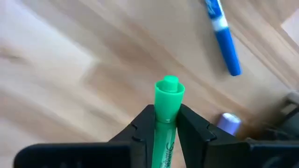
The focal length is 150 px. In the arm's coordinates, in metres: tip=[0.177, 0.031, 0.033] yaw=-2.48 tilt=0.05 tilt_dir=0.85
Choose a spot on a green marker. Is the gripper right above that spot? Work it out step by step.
Green marker: pixel (167, 100)
Going straight down, the gripper lands at: (166, 109)
Offset right in the picture ≈ -0.001 m
Offset up in the picture ≈ 0.017 m
Picture right, in the arm's axes = (cos(yaw), sin(yaw)) = (cos(-2.48), sin(-2.48)) = (-0.789, -0.614)
Picture up, in the arm's axes = (-sin(yaw), cos(yaw)) = (0.614, -0.789)
Move = offset right × picture right + offset up × picture up = -0.001 × (-0.789, -0.614) + 0.017 × (0.614, -0.789) = (0.011, -0.013) m
Target = tip + move = (0.177, 0.031) + (0.011, -0.013) = (0.188, 0.018) m
Distance to move = √(0.011² + (-0.013)²) = 0.017 m
Lined up (within 0.02 m)? 0.017 < 0.02, so yes
